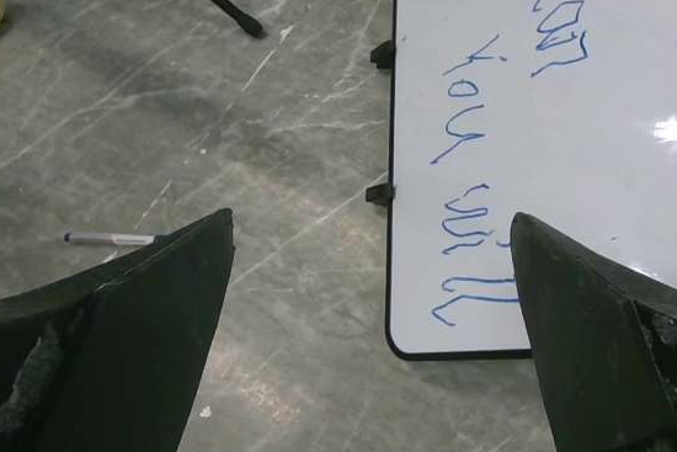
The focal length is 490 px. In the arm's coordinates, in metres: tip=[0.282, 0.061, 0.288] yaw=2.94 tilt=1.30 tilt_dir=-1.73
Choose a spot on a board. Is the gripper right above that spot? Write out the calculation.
Board: pixel (582, 36)
Going straight down, the gripper lands at: (431, 314)
Offset right in the image ≈ 0.117 m
Offset up in the image ≈ 0.173 m
Image right, in the arm's axes = (cos(yaw), sin(yaw)) = (cos(2.94), sin(2.94)) = (-0.980, 0.200)
Image up, in the arm's axes = (-sin(yaw), cos(yaw)) = (-0.200, -0.980)
Move = offset right × image right + offset up × image up = 0.117 × (-0.980, 0.200) + 0.173 × (-0.200, -0.980) = (-0.149, -0.146) m
Goal = tip + move = (0.282, 0.061) + (-0.149, -0.146) = (0.133, -0.085) m
Distance to move = √((-0.149)² + (-0.146)²) = 0.209 m
Lined up (within 0.02 m)? 0.209 ≥ 0.02, so no
